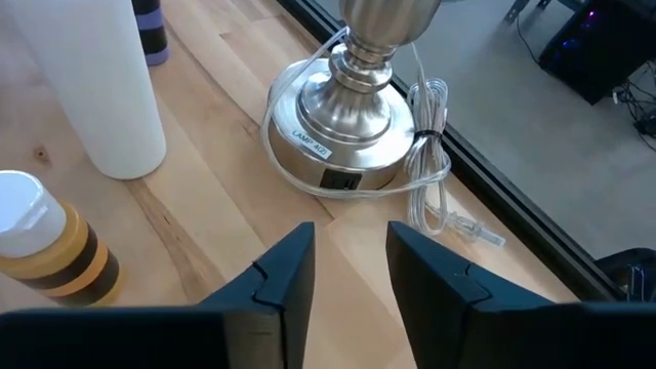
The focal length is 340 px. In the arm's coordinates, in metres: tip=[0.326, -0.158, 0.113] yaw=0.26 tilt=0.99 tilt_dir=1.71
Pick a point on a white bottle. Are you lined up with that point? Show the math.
White bottle: pixel (103, 92)
Where the gripper would land if lowered vertically: (307, 326)
Offset right in the image ≈ -0.123 m
Offset up in the image ≈ 0.090 m
Image right, in the arm's axes = (cos(yaw), sin(yaw)) = (cos(0.26), sin(0.26)) = (0.966, 0.257)
Image up, in the arm's axes = (-sin(yaw), cos(yaw)) = (-0.257, 0.966)
Move = offset right × image right + offset up × image up = -0.123 × (0.966, 0.257) + 0.090 × (-0.257, 0.966) = (-0.142, 0.055) m
Goal = tip + move = (0.326, -0.158) + (-0.142, 0.055) = (0.184, -0.103) m
Distance to move = √((-0.142)² + 0.055²) = 0.152 m
Lined up (within 0.02 m)? 0.152 ≥ 0.02, so no
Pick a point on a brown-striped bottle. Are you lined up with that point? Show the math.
Brown-striped bottle: pixel (46, 251)
Where the gripper would land if lowered vertically: (307, 326)
Offset right in the image ≈ -0.115 m
Offset up in the image ≈ 0.005 m
Image right, in the arm's axes = (cos(yaw), sin(yaw)) = (cos(0.26), sin(0.26)) = (0.966, 0.257)
Image up, in the arm's axes = (-sin(yaw), cos(yaw)) = (-0.257, 0.966)
Move = offset right × image right + offset up × image up = -0.115 × (0.966, 0.257) + 0.005 × (-0.257, 0.966) = (-0.112, -0.025) m
Goal = tip + move = (0.326, -0.158) + (-0.112, -0.025) = (0.214, -0.183) m
Distance to move = √((-0.112)² + (-0.025)²) = 0.115 m
Lined up (within 0.02 m)? 0.115 ≥ 0.02, so no
